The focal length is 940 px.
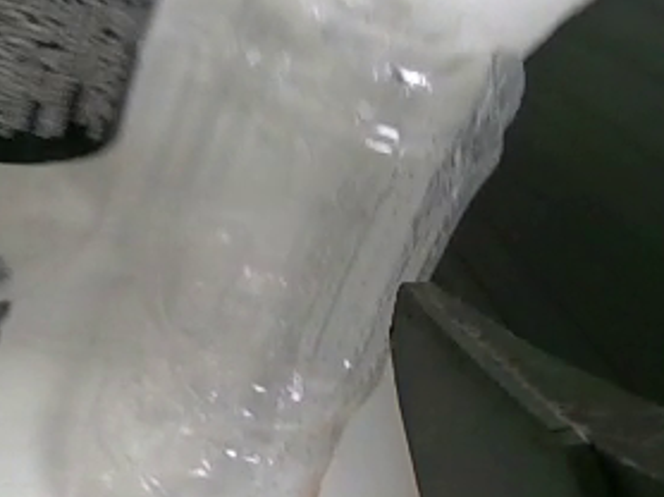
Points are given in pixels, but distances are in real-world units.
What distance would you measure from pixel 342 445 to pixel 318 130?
14.8 centimetres

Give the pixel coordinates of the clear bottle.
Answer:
(259, 330)

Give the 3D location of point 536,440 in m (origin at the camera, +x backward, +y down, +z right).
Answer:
(-0.097, 0.019, 0.019)

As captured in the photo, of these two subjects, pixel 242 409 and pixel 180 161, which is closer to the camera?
pixel 242 409

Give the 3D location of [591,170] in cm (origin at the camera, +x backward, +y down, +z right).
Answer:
(-22.0, -1.8, 5.6)

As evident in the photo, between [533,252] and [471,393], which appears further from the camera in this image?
[533,252]

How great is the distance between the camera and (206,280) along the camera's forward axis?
21.6 centimetres

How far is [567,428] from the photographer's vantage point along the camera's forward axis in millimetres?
93

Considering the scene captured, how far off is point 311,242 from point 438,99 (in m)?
0.04

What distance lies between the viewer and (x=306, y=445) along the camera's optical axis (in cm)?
21.9

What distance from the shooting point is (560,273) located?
219mm

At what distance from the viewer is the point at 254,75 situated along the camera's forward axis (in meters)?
0.20

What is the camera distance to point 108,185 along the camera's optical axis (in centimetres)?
23.2

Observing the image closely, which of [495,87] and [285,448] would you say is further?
[285,448]

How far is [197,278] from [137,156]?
1.40 inches

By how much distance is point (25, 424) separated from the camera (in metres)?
0.26

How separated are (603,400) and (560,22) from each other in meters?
0.17

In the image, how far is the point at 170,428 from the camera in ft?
0.74
